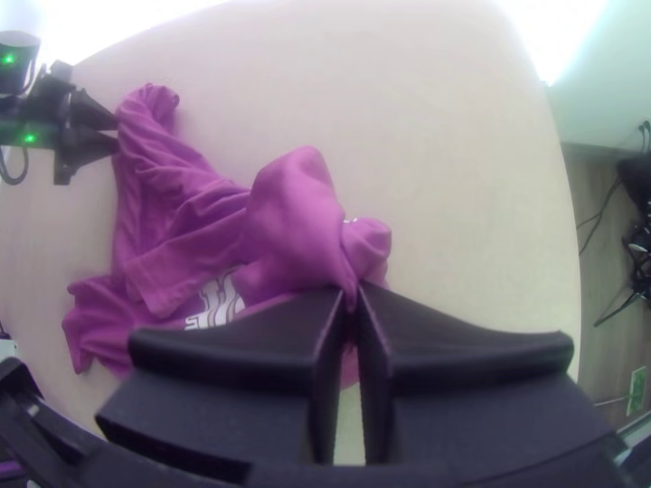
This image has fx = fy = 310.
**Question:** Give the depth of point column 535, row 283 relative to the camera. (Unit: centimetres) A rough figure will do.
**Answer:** It's roughly 23 cm from the lens.

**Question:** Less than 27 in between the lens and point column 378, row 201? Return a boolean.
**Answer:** true

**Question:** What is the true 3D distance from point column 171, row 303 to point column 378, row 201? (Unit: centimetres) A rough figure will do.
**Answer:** roughly 21 cm

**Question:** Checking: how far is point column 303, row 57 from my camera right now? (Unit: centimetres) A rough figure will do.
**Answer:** 32 cm, roughly.

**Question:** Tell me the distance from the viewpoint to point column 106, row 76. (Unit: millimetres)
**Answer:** Looks like 415 mm.

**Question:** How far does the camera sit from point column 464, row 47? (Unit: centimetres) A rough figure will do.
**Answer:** It's about 29 cm away.

